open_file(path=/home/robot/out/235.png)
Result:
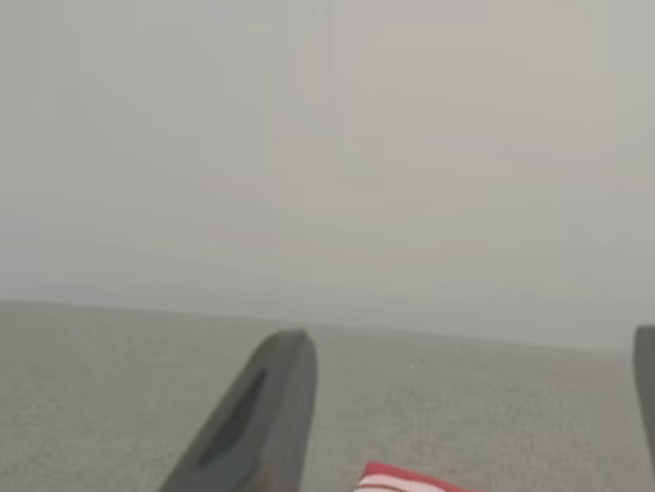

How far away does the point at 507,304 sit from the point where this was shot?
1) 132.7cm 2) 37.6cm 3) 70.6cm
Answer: 3
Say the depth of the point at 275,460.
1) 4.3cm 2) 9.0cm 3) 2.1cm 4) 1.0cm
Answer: 2
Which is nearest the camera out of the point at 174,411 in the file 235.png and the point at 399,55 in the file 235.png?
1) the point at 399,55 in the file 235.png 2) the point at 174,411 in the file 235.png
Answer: 2
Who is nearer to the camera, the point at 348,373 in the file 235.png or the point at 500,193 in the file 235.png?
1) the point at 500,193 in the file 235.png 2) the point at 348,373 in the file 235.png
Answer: 2
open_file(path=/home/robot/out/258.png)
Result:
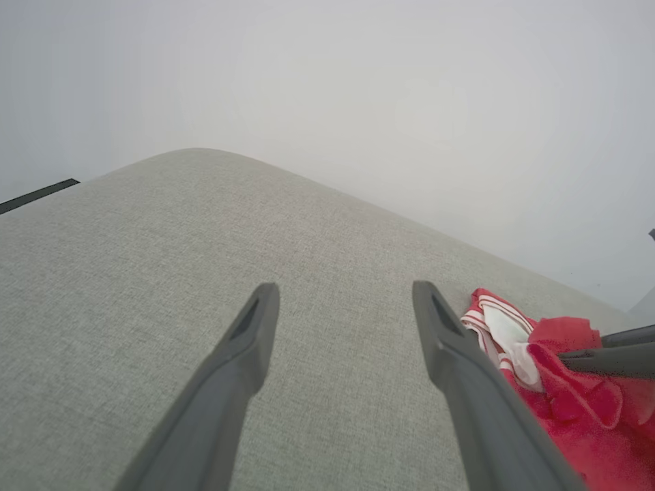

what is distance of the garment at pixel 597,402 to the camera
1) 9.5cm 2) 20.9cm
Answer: 2
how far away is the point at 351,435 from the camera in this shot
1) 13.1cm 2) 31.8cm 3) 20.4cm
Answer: 3
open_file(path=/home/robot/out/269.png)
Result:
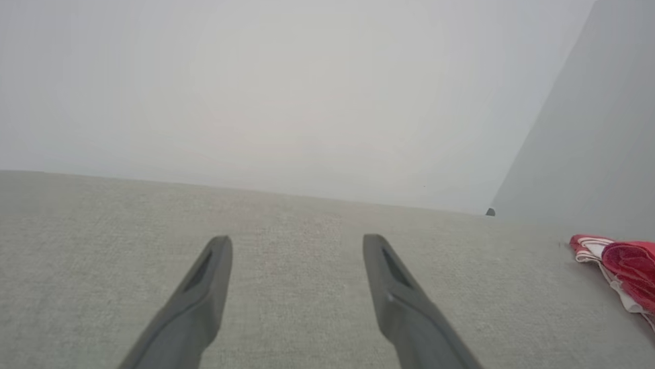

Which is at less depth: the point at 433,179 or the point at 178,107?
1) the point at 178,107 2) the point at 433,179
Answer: 1
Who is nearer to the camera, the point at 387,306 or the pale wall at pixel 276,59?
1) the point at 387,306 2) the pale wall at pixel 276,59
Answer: 1
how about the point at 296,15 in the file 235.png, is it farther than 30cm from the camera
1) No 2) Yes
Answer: 2
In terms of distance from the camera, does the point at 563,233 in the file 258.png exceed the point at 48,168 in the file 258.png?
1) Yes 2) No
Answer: 2
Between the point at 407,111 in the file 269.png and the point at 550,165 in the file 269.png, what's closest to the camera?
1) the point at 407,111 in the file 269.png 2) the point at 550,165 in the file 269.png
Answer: 1
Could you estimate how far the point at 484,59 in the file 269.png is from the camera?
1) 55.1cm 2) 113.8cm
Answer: 1
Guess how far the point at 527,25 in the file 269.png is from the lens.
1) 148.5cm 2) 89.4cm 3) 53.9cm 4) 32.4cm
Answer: 3
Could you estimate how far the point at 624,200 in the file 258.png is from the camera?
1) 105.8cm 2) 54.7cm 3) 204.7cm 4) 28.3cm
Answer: 2
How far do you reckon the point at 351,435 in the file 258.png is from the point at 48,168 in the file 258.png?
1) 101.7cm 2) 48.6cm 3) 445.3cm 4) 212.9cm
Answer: 1
